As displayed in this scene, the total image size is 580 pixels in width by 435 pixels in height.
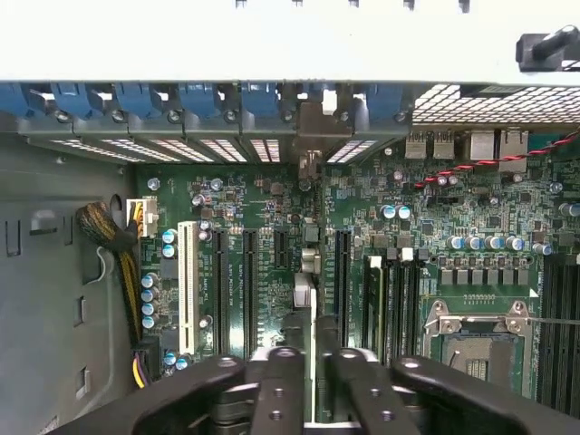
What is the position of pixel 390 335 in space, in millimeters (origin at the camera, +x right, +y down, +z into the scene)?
(69, 77, 242)

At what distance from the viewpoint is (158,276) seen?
9.38 inches

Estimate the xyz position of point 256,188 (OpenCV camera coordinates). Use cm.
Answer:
(-2.2, -2.2, 23.8)

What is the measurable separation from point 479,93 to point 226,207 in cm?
16.7

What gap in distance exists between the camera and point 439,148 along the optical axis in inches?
8.72

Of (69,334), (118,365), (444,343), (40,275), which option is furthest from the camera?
(444,343)

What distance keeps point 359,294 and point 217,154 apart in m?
0.131

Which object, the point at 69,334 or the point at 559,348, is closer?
the point at 69,334

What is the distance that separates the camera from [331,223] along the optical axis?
0.239 metres

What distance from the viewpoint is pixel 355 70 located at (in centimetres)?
8.7

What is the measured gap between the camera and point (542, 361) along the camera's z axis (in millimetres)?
245

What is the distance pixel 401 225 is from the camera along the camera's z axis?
23.9 cm

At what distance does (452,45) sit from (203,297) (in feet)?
0.670

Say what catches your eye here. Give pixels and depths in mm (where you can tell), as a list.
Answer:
- gpu (310, 298)
- motherboard (272, 262): 240 mm

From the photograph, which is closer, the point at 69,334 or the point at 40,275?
the point at 40,275

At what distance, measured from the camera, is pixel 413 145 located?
221 millimetres

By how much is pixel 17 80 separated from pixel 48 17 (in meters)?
0.017

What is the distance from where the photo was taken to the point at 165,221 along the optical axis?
0.237 meters
